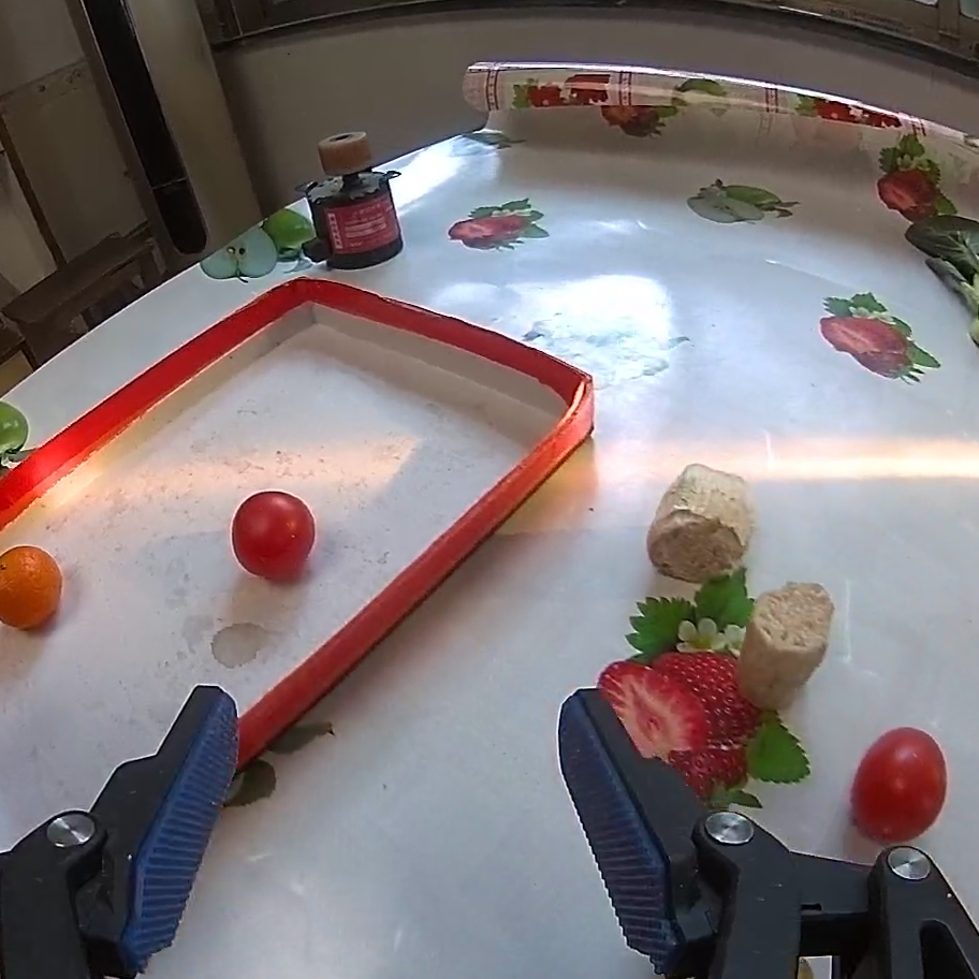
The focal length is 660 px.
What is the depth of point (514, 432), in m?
0.283
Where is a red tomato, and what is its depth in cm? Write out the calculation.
Position in the image: (272, 523)
Edges: (255, 573), (289, 494)
Span in the image = sqrt((289 - 255)^2 + (573 - 494)^2) = 86 px
True span ≈ 3.2 cm
Depth = focal length * true span / span in the image = 660 * 3.2 / 86 = 24.6 cm
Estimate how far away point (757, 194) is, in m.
0.425
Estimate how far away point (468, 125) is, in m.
1.426
